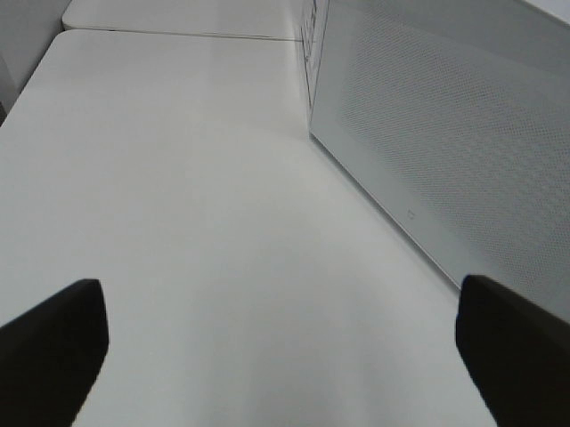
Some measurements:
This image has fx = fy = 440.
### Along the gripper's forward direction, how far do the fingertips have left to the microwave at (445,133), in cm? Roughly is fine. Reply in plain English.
Measured along the approach axis, the fingertips are short of the microwave at (445,133) by 22 centimeters.

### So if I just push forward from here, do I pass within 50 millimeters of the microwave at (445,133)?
nope

